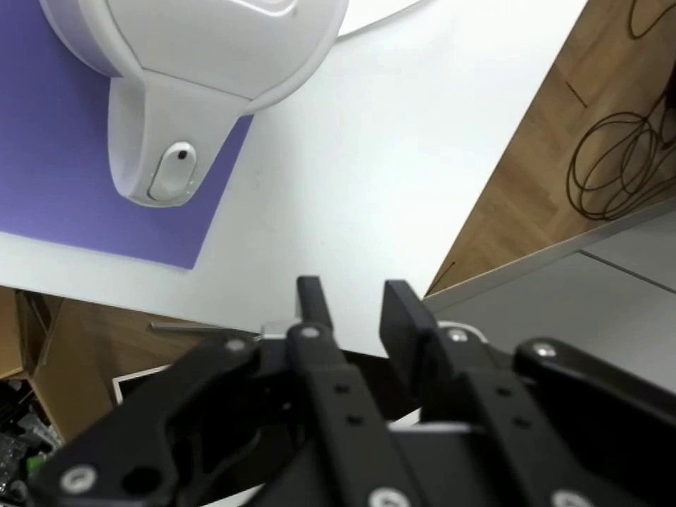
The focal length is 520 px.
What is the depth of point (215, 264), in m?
0.47
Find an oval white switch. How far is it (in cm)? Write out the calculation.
Pixel: (179, 157)
Opposite edges: (158, 166), (190, 178)
Size in the image = sqrt((190 - 158)**2 + (178 - 166)**2) = 34 px
Real size ~ 1.6 cm
Distance = focal length * real size / size in the image = 520 * 1.6 / 34 = 24.5 cm
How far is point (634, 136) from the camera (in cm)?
181.1
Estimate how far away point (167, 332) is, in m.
1.34
